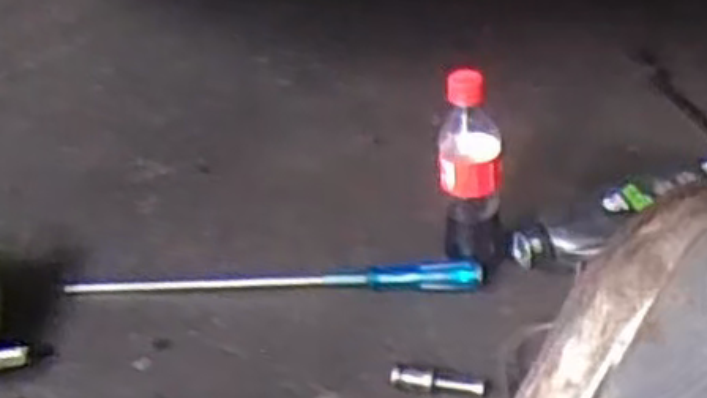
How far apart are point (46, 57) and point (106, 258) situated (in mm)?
496

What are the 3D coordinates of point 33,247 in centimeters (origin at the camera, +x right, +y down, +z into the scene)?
(-31.6, 4.8, 113.7)

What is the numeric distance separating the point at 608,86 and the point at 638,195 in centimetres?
29.4

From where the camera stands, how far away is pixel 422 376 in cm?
90.8

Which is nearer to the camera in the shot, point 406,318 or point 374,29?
point 406,318

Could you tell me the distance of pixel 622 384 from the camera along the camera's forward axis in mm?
138

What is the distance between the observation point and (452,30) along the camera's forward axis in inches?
61.07

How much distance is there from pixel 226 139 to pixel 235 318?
311 mm

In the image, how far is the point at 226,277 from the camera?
1054mm

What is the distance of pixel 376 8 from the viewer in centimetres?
156.1

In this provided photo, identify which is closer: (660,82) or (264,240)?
(264,240)

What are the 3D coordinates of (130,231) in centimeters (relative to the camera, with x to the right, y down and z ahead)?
(-22.1, 3.2, 113.1)

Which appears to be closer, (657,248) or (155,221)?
(657,248)

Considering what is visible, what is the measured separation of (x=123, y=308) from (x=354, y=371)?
24.2 cm

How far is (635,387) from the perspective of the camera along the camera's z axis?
13.6cm

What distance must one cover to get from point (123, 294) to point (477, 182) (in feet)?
1.145

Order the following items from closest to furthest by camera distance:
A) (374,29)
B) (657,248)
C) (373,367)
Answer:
(657,248)
(373,367)
(374,29)

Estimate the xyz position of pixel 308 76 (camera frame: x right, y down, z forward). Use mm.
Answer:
(-55, -151, 1388)

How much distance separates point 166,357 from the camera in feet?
3.232

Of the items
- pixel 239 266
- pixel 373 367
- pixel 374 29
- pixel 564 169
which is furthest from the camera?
pixel 374 29

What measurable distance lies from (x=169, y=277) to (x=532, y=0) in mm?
705

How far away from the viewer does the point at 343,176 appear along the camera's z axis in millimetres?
1181

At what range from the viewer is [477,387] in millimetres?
899
